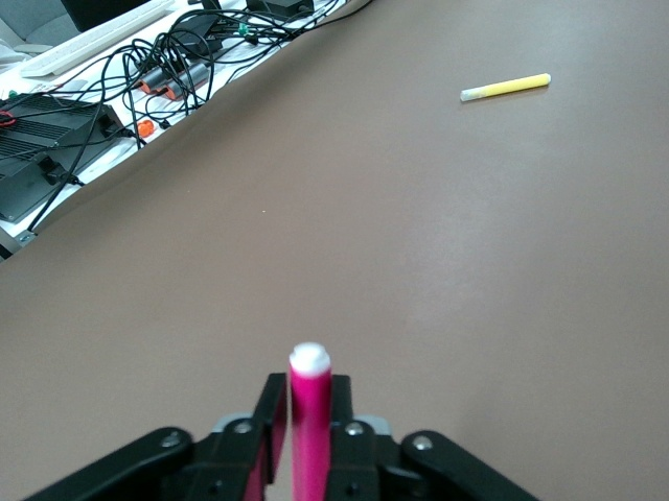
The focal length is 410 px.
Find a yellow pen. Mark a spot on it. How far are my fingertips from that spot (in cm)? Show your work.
Where the fingertips would meet: pixel (310, 399), depth ≈ 16.4 cm
Yellow pen: pixel (537, 80), depth ≈ 59.5 cm
Forward = object depth - fingertip depth = 59.5 - 16.4 = 43.1 cm
Right of the fingertips ≈ 30.9 cm
Down from the fingertips ≈ -31.4 cm
Straight-line distance = √(forward² + right² + down²) = √(43.1² + 30.9² + (-31.4)²) = 61.6 cm
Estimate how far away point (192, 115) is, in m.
0.718
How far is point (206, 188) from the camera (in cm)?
56.7
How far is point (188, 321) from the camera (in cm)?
42.1
